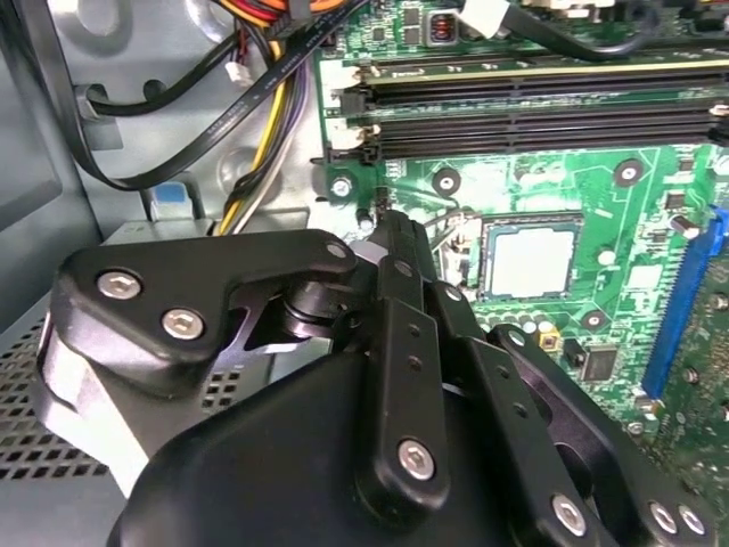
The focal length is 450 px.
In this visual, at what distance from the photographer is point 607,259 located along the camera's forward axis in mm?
200

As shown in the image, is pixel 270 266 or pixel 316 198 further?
pixel 316 198

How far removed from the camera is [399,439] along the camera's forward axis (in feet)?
0.212

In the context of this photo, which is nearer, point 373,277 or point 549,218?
point 373,277

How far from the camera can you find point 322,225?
20.3 centimetres

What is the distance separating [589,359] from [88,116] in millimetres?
257

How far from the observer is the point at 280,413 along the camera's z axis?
0.069 meters

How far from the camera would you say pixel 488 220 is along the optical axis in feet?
0.634

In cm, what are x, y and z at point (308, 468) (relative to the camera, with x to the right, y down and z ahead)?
(-0.8, 2.8, 6.3)

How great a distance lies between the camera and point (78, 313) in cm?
6.5

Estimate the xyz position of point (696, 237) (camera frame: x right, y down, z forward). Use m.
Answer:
(0.145, -0.014, 0.195)

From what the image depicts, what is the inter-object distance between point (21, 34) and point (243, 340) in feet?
0.504

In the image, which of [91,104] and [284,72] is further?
[91,104]

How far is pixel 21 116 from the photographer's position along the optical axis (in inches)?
6.45

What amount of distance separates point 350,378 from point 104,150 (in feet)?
0.545

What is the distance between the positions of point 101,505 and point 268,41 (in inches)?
5.46

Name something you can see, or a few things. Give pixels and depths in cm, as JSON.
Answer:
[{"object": "cpu", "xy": [532, 259], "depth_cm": 19.7}, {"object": "green circuit board", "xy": [568, 194], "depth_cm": 18.9}]

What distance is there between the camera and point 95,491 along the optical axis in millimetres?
88
